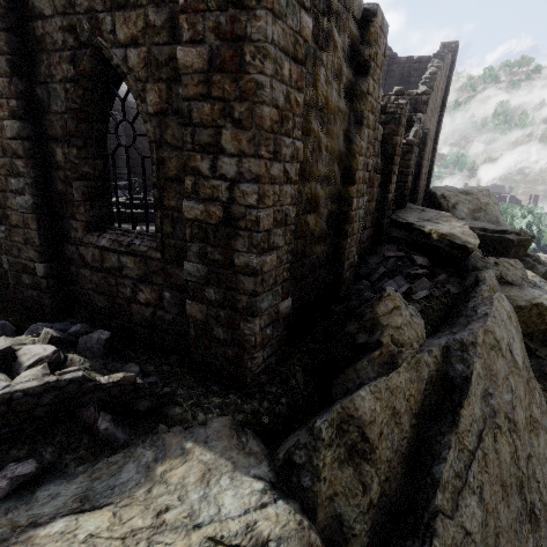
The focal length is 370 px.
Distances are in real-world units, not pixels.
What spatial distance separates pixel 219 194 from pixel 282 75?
5.95ft

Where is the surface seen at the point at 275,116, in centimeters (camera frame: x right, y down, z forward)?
(5, -214, 531)

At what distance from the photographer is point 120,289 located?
7564 millimetres

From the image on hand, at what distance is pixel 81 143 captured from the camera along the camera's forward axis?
7.24 m

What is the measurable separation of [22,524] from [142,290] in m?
4.12

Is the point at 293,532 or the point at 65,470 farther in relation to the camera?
the point at 65,470

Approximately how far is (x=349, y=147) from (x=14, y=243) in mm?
7724

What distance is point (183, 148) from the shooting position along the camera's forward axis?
6121 millimetres

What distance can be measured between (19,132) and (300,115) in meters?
5.16

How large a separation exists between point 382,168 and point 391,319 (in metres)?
8.41

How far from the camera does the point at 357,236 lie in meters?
10.6

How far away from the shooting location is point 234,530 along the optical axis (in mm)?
3962

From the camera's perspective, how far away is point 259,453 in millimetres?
5300

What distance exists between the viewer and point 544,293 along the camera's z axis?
15.2m

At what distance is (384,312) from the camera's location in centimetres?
723

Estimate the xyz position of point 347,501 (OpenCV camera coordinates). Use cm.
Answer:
(107, 330, 501)

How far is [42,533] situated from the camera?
3.81 m

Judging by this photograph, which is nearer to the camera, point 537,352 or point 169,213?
point 169,213

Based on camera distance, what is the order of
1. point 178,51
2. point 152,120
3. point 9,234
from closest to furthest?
point 178,51 < point 152,120 < point 9,234

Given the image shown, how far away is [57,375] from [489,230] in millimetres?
23085

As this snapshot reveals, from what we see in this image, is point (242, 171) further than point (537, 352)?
No

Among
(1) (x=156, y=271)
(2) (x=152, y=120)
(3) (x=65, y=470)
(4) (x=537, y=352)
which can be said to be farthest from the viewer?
(4) (x=537, y=352)

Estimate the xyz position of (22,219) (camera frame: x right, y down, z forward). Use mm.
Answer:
(-5011, -1047, 7846)
